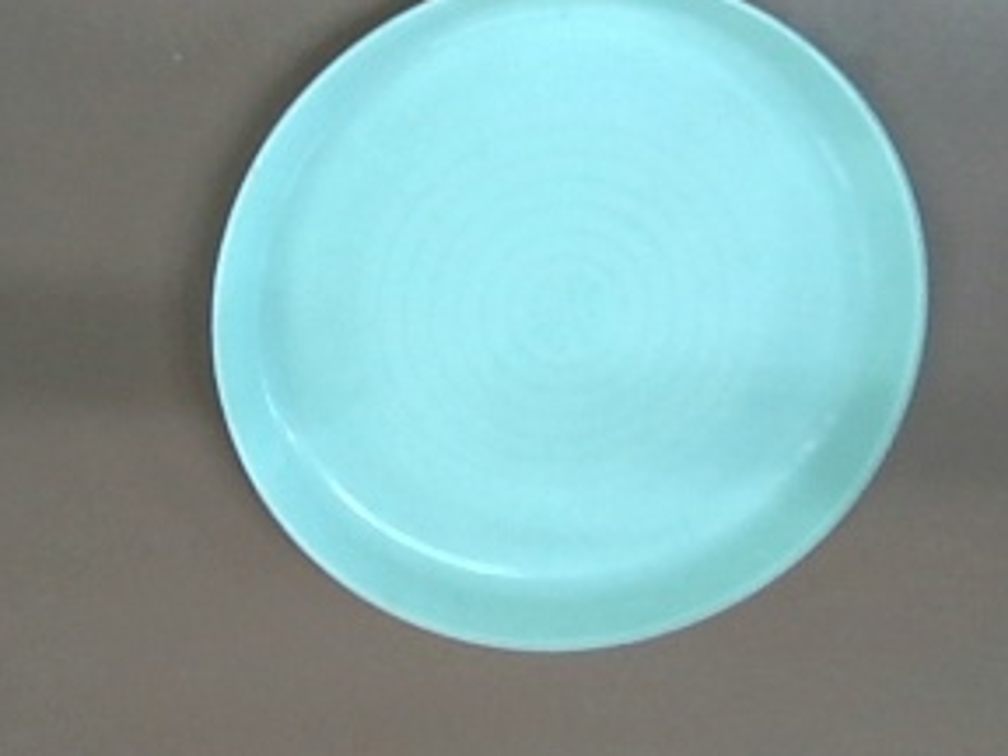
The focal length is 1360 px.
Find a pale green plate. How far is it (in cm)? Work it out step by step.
Pixel: (572, 267)
Edges: (215, 309), (925, 309)
Apparent size = 925 - 215 = 710 px
Actual size ≈ 18.9 cm
Distance = focal length × actual size / apparent size = 1360 × 18.9 / 710 = 36.2 cm
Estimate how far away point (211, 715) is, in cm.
39.4
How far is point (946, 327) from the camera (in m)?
0.38
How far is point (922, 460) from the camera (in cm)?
39.2
